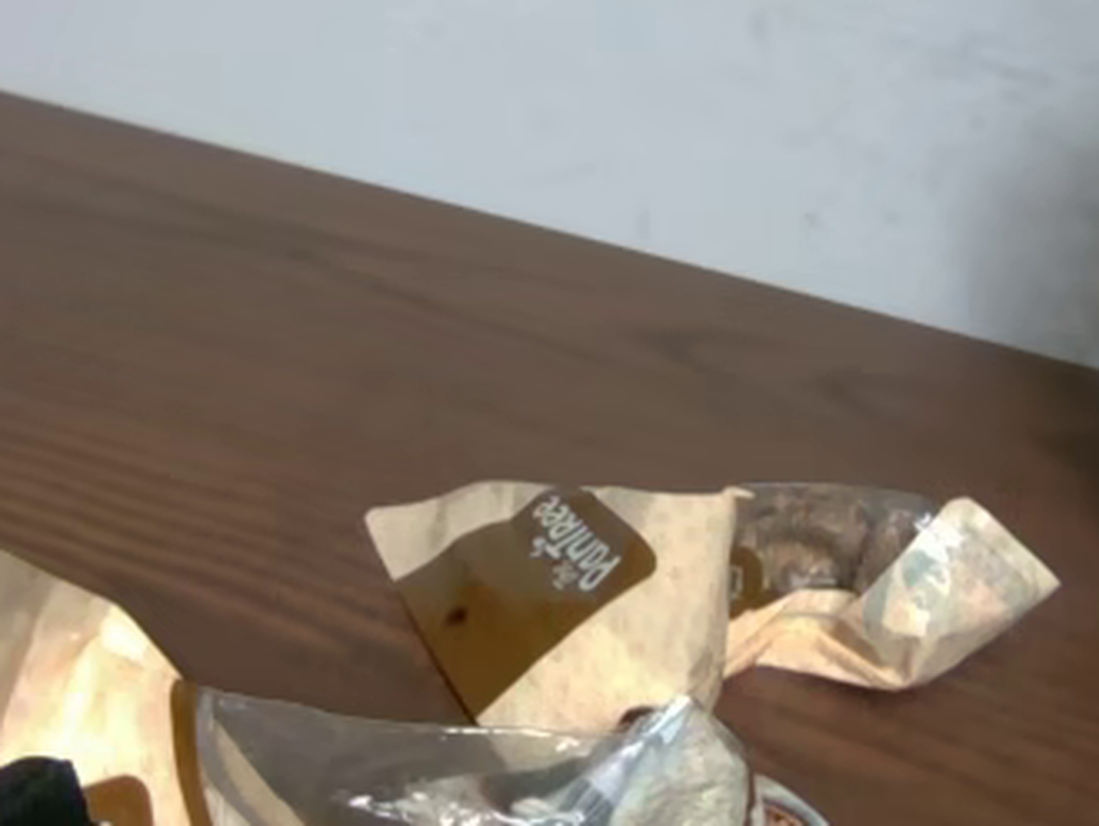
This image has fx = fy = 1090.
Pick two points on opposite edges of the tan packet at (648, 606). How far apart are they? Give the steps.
Physical size ≈ 18.8 cm
Opposite edges: (407, 604), (1026, 611)
Size in the image = √((1026 - 407)² + (611 - 604)²) = 619 px
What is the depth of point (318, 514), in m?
0.371
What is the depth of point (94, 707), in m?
0.227
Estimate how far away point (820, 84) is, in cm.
55.4
